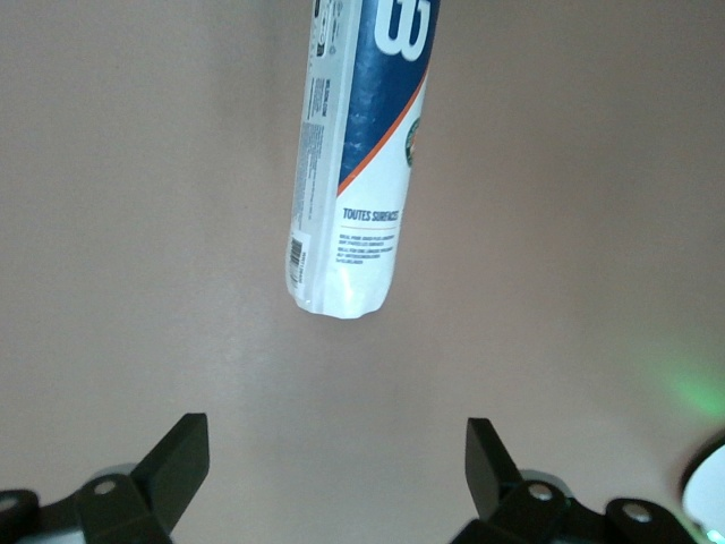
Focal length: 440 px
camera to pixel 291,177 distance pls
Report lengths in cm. Roughly 32.0 cm from the viewpoint.
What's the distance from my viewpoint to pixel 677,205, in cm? 39.1 cm or so.
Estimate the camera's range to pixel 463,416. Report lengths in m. Approximately 0.433 m.
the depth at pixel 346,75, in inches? Roughly 9.4 in from the viewpoint.
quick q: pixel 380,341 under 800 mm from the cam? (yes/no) yes
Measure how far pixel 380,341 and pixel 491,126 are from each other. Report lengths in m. Just about 0.197 m.
